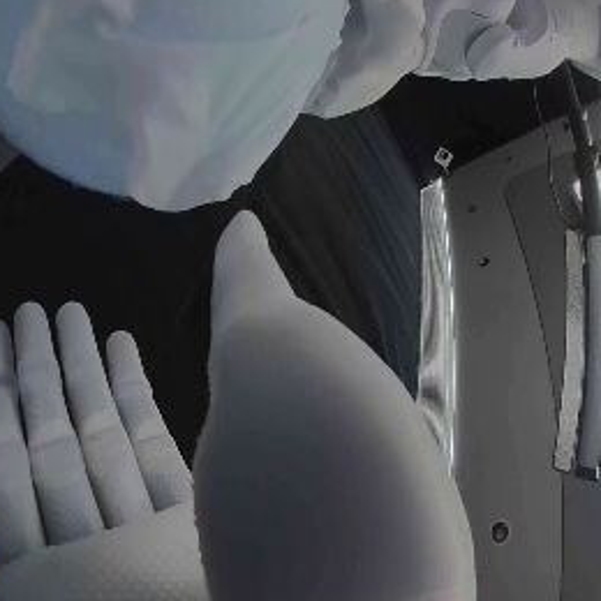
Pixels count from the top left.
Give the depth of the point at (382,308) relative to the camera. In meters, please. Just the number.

1.672

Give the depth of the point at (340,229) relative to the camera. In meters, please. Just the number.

1.445

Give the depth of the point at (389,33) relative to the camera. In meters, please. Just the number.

0.204

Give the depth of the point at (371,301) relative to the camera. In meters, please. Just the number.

1.575

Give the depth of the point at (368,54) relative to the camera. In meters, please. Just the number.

0.223

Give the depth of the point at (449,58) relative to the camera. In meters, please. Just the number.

0.250

